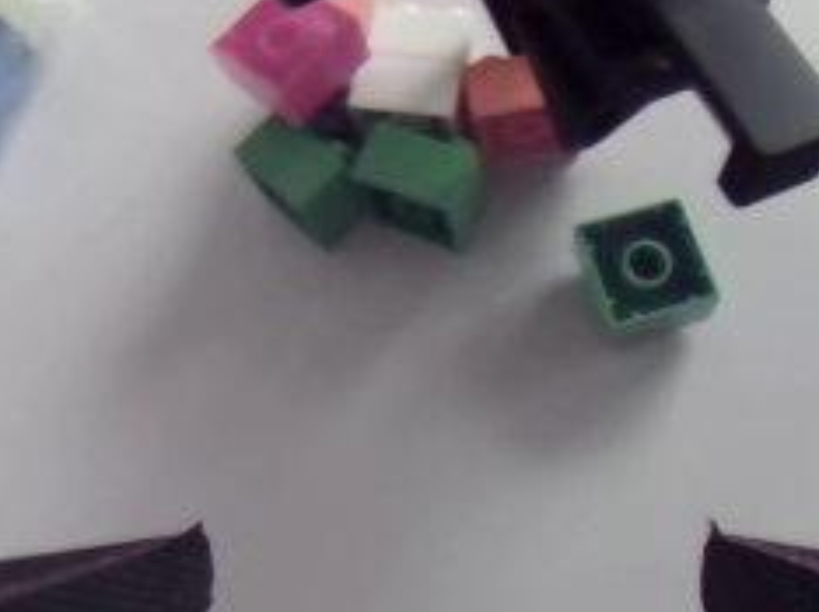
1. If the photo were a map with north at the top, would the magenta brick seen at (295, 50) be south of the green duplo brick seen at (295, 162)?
no
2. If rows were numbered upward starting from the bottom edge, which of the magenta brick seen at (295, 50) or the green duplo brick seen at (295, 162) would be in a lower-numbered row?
the green duplo brick
